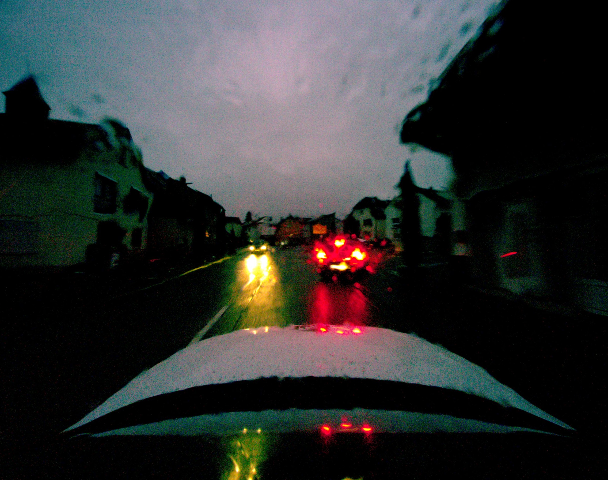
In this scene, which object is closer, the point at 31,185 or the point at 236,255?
the point at 31,185

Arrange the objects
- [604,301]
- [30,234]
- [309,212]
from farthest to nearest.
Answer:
[309,212] → [30,234] → [604,301]

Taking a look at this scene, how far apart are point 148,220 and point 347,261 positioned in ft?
59.9

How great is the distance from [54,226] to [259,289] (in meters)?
11.3

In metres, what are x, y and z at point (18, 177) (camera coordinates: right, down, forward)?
(-13.22, -2.77, 10.37)

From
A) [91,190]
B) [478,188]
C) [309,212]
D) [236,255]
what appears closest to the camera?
[478,188]

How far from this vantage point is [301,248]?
3788 centimetres

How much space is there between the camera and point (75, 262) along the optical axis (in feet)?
36.2

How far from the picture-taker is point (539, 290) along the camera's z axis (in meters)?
4.51

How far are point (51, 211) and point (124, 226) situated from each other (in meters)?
4.31

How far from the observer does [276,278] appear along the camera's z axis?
900 centimetres

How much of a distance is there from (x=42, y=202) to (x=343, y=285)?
564 inches

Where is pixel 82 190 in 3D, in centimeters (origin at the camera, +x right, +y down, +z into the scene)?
(-1132, -237, 1139)

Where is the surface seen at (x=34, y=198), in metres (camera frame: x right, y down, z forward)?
(-12.68, -1.86, 10.55)

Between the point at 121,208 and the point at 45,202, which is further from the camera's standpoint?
the point at 121,208

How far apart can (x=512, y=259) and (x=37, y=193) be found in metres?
18.2

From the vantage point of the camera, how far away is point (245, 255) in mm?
26332

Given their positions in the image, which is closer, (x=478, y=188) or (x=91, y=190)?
(x=478, y=188)

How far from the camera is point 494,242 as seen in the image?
5566mm

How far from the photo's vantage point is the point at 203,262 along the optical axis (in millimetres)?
15072

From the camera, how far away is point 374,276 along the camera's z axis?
881 cm

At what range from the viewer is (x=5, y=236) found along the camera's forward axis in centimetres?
1019

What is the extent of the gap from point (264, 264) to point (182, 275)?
501 cm
